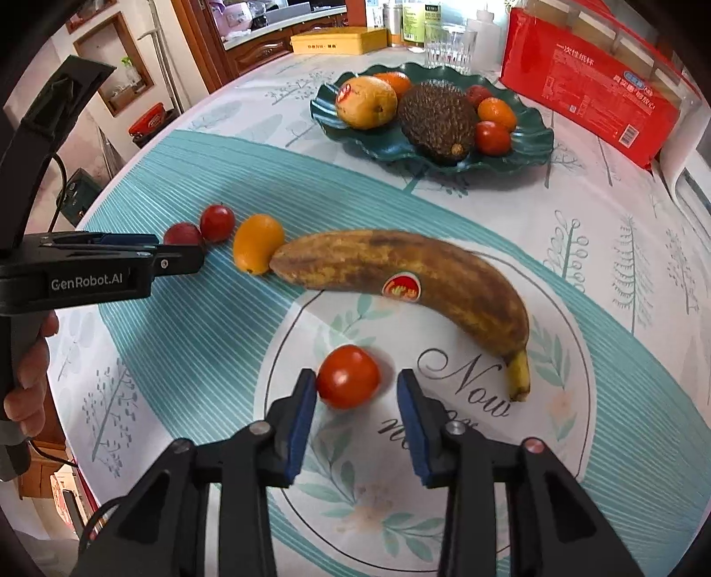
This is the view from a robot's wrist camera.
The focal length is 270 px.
From the viewpoint of this photo, the tomato at column 348, row 376 is 11.6 centimeters away.
Along the camera's viewing axis, the banana at column 413, row 284 is 12.4 centimeters out.
Weighing the surface at column 257, row 250 against the surface at column 493, row 280 for camera distance, the nearer is the surface at column 493, row 280.
From the look of it, the surface at column 464, row 311 is 12.0 centimeters from the camera.
The distance between the lens and the surface at column 464, row 277 is 11.7 centimeters.
Relative to the camera, the surface at column 317, row 532 sits at a depth of 10.4 centimeters.
The depth of the surface at column 261, row 323 is 15.2 centimeters.
Along the camera's viewing axis, the surface at column 526, row 200 is 17.2 centimeters out.
